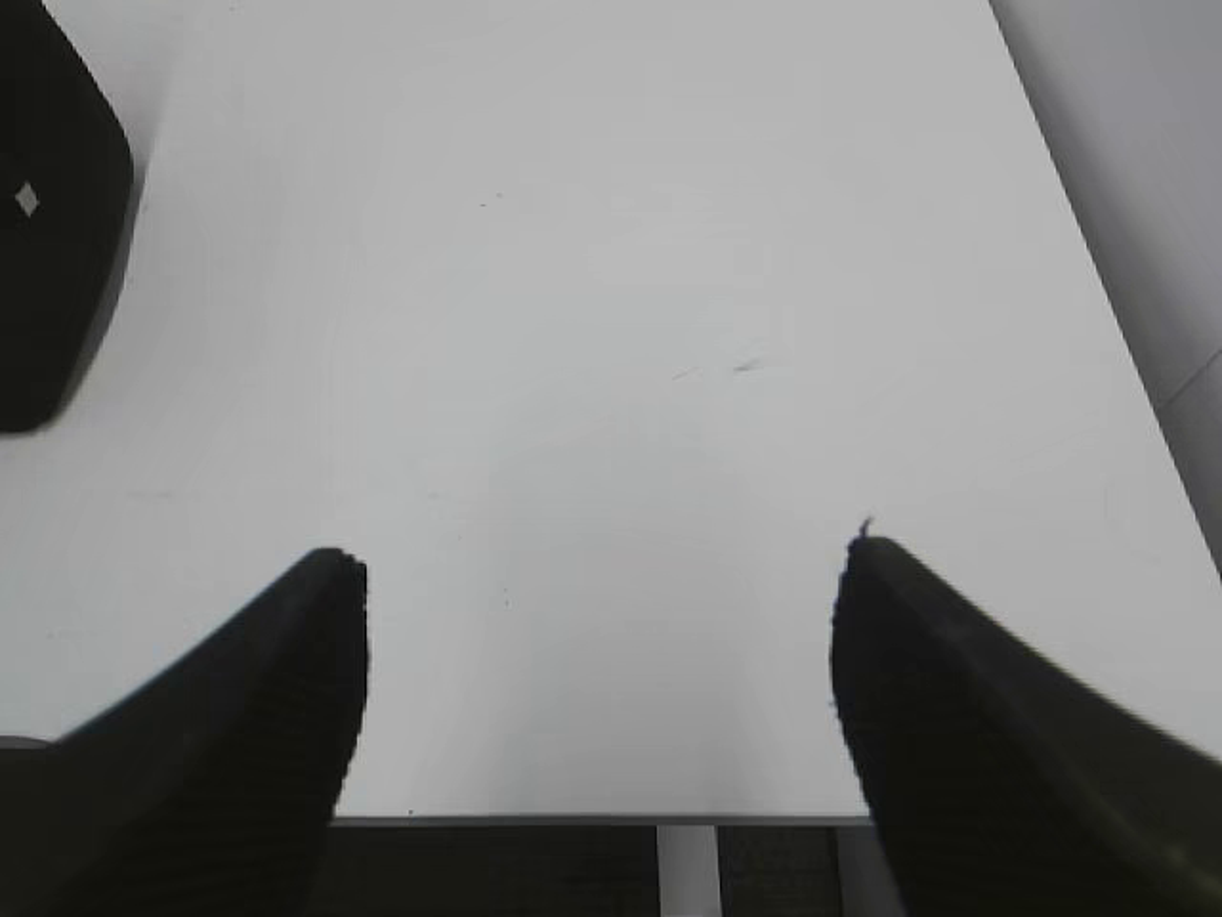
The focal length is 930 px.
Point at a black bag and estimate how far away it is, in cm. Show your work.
Location: (58, 230)
Edges: (70, 42), (70, 402)
Span in pixels = 402 - 42 = 360 px
True span ~ 14.9 cm
Depth = focal length * true span / span in pixels = 930 * 14.9 / 360 = 38.5 cm
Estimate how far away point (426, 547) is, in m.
0.354
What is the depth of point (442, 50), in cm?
50.8
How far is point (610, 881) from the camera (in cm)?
103.0
